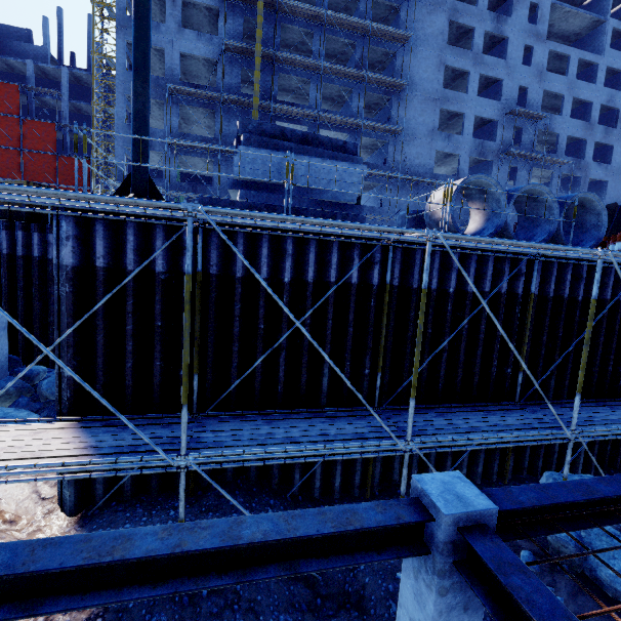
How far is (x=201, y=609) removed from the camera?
5205mm

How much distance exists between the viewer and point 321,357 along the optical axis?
7.39 meters

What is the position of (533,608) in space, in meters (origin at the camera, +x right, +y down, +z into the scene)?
(1.64, 2.18, 2.41)

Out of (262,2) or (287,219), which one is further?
(262,2)

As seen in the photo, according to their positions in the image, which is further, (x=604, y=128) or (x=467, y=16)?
(x=604, y=128)

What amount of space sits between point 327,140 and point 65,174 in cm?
4931

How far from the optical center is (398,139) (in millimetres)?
31334

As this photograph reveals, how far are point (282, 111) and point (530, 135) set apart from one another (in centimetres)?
2684

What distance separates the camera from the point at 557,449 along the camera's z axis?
927 centimetres

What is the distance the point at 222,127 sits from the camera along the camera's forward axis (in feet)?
91.5

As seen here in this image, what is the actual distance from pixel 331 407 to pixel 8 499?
6743mm

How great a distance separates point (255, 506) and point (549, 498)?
543 centimetres

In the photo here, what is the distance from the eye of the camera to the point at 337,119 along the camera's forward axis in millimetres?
28748

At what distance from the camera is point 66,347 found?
6221 mm

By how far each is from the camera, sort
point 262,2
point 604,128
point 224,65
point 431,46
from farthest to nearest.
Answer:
1. point 604,128
2. point 431,46
3. point 224,65
4. point 262,2

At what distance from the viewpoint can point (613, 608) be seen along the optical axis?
8.37ft

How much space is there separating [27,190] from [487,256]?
348 inches

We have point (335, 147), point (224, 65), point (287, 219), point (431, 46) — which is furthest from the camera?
point (431, 46)

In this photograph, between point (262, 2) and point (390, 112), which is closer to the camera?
point (262, 2)

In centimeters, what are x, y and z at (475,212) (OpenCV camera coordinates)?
(484, -286, 941)

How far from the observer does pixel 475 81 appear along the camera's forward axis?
32213 millimetres

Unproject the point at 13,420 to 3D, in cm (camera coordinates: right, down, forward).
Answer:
(-535, 198, 608)

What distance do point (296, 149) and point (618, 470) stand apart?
1401cm
